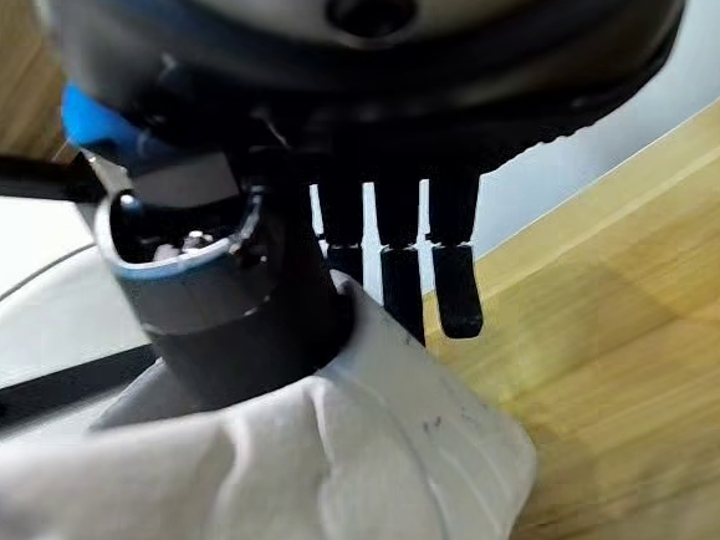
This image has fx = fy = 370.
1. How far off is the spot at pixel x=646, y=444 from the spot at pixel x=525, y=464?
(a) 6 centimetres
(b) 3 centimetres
(a)
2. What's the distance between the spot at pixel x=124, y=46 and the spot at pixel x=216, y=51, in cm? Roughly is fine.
1 centimetre
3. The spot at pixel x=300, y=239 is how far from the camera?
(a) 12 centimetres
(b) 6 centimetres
(b)
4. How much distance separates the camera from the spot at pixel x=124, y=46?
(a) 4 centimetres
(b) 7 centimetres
(a)
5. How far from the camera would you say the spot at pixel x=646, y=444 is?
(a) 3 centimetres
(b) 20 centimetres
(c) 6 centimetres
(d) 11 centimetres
(d)
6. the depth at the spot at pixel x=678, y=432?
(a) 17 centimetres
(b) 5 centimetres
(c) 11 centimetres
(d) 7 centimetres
(c)
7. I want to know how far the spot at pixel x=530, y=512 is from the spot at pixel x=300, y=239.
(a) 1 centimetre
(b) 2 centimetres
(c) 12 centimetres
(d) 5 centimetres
(c)
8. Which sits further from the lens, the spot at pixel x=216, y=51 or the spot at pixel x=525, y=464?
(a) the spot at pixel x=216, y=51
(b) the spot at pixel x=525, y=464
(b)
